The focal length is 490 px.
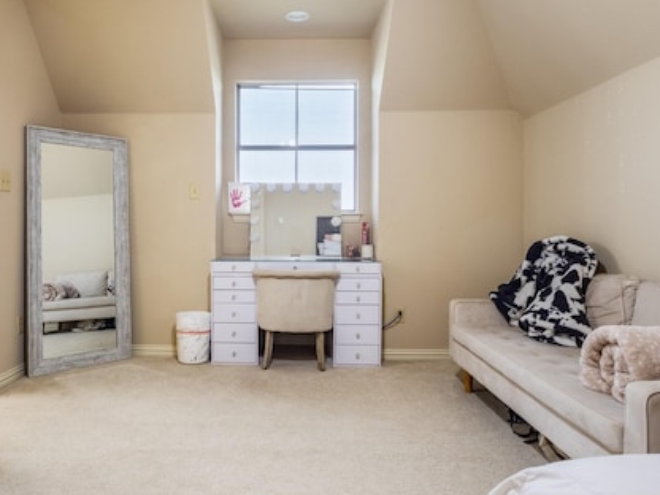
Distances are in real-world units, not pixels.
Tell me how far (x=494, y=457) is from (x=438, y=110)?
2668 millimetres

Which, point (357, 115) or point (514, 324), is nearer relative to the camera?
point (514, 324)

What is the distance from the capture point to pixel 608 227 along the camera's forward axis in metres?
3.02

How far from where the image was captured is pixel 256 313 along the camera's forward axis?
364cm

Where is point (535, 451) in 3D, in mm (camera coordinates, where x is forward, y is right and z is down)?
(2343, 917, 922)

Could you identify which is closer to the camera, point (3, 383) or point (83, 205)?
point (3, 383)

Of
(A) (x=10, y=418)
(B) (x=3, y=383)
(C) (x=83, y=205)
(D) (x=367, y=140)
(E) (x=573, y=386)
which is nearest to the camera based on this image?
(E) (x=573, y=386)

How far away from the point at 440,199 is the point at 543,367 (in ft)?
6.54

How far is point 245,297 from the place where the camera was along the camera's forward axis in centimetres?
368

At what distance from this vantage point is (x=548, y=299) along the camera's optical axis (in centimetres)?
285

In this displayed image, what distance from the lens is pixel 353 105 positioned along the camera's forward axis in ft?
14.5

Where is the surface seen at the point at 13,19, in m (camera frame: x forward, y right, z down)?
(3.06, -2.14, -1.54)

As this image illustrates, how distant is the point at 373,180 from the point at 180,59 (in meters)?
1.81

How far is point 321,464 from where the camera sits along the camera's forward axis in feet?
6.97

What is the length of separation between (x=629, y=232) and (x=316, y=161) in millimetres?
2437

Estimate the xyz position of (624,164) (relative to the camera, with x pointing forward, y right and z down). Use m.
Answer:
(2.87, 1.60, -0.46)

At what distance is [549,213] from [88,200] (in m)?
3.40

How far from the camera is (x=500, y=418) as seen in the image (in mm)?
2754

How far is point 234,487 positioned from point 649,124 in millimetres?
2643

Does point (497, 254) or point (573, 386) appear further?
point (497, 254)

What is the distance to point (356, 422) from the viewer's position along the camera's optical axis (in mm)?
2615

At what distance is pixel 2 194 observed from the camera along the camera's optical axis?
2952 millimetres

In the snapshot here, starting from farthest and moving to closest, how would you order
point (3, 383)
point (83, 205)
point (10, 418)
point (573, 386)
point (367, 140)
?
point (367, 140) → point (83, 205) → point (3, 383) → point (10, 418) → point (573, 386)
